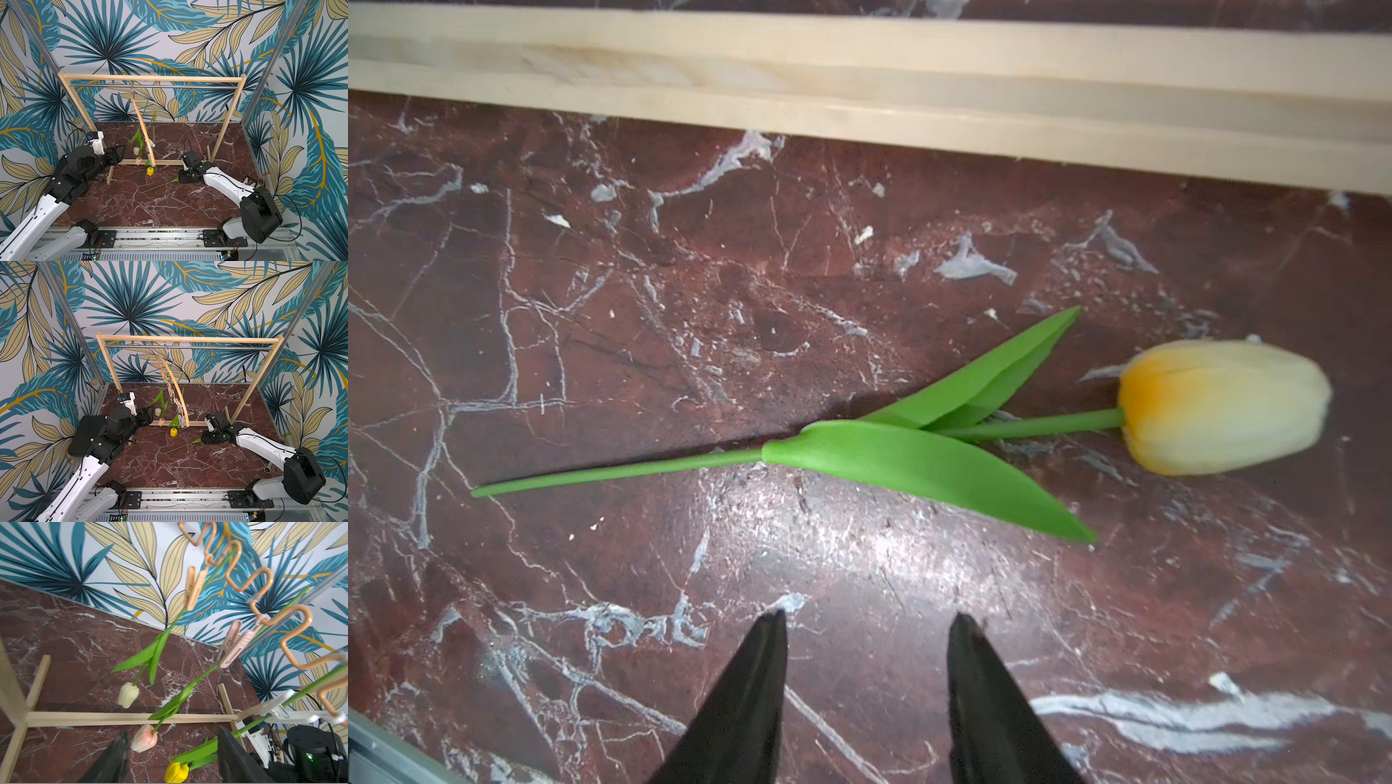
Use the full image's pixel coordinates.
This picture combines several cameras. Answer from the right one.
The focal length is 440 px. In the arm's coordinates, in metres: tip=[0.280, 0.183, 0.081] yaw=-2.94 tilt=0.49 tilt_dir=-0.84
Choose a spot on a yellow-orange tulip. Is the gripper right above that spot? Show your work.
Yellow-orange tulip: pixel (889, 456)
Going straight down, the gripper lands at: (913, 523)
Offset right in the picture ≈ -0.006 m
Offset up in the picture ≈ 0.027 m
Picture right, in the arm's axes = (cos(yaw), sin(yaw)) = (cos(-2.94), sin(-2.94)) = (-0.980, -0.200)
Picture up, in the arm's axes = (-sin(yaw), cos(yaw)) = (0.200, -0.980)
Move = offset right × picture right + offset up × picture up = -0.006 × (-0.980, -0.200) + 0.027 × (0.200, -0.980) = (0.011, -0.025) m
Target = tip + move = (0.280, 0.183) + (0.011, -0.025) = (0.291, 0.158) m
Distance to move = √(0.011² + (-0.025)²) = 0.027 m
Lined up (within 0.02 m)? 0.027 ≥ 0.02, so no
